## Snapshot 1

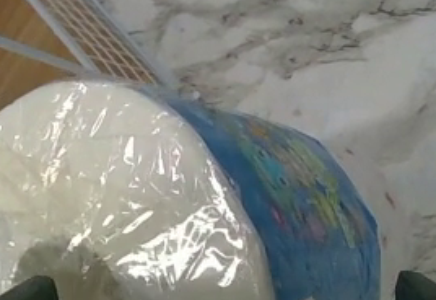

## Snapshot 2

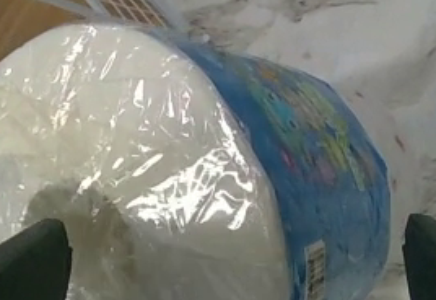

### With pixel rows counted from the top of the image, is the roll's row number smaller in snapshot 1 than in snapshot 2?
no

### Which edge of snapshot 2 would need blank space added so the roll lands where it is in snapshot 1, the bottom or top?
top

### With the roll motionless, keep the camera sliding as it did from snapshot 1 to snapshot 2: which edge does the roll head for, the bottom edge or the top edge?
the top edge

